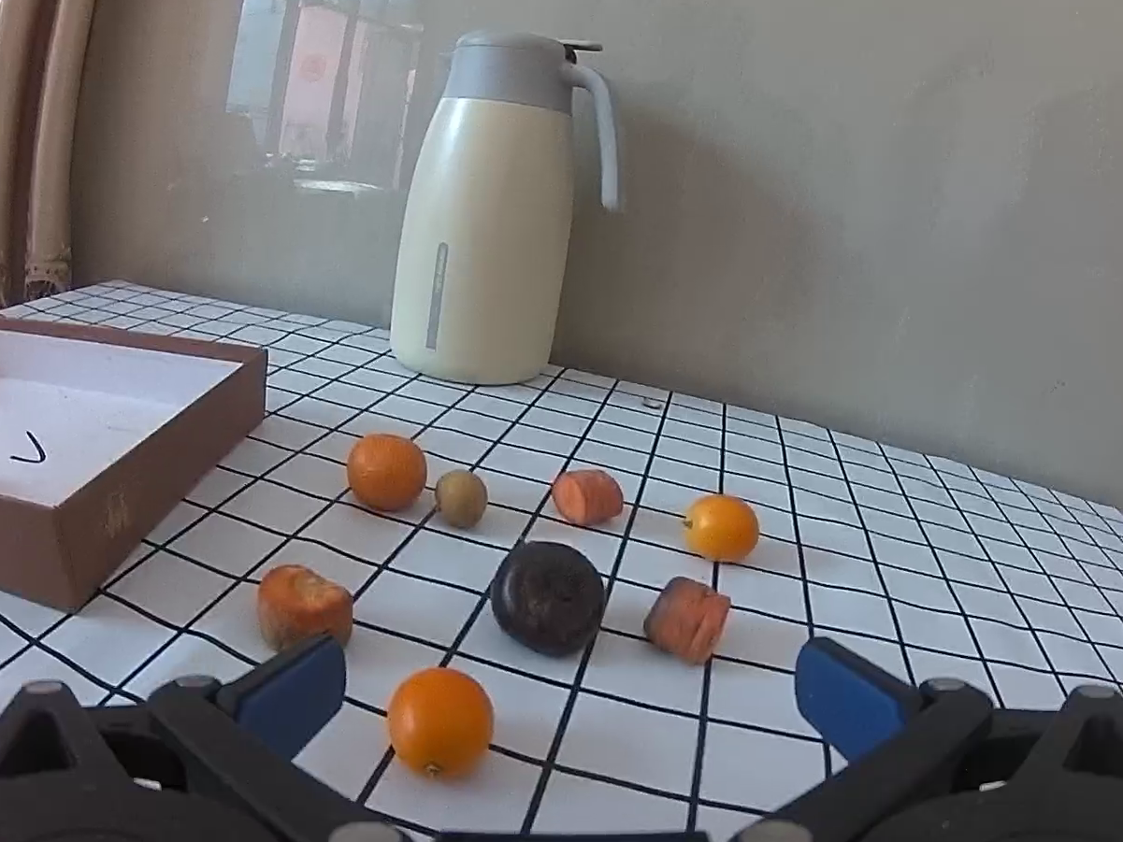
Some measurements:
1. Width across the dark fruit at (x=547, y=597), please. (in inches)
1.7 inches
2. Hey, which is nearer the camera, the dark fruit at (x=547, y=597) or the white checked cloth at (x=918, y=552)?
Looks like the dark fruit.
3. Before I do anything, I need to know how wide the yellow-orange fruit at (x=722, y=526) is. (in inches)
That'd be about 1.5 inches.
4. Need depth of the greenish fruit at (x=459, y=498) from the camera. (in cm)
The greenish fruit at (x=459, y=498) sits about 32.2 centimeters away.
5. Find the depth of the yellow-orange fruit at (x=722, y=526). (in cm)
Its depth is about 32.7 centimeters.
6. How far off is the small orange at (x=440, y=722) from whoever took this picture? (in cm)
18.4 centimeters or so.
